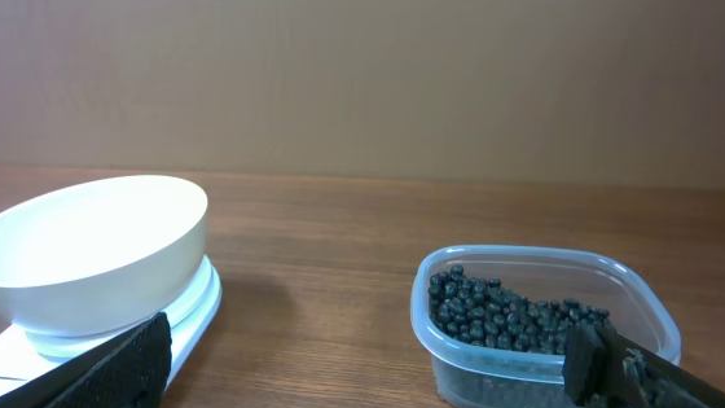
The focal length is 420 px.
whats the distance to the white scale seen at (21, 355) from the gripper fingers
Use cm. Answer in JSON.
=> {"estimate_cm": 34.4}
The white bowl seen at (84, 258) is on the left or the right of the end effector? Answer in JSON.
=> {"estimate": "left"}
